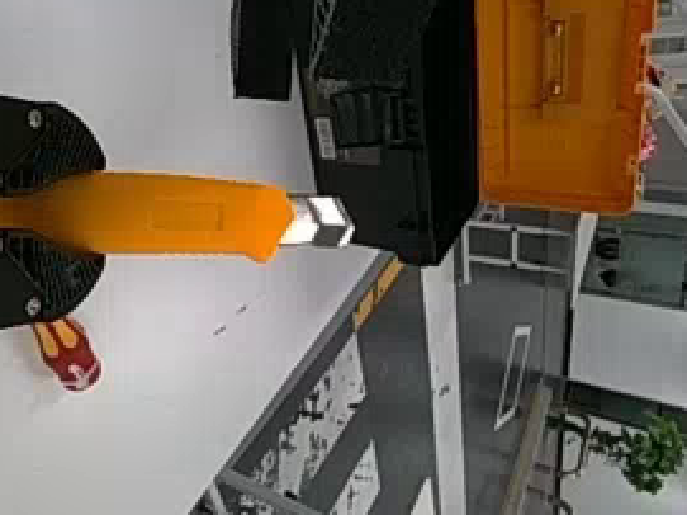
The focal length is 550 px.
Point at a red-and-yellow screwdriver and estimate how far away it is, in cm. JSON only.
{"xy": [64, 353], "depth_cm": 36.7}
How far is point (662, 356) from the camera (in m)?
7.931
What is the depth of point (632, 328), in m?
8.074
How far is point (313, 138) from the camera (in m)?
0.643
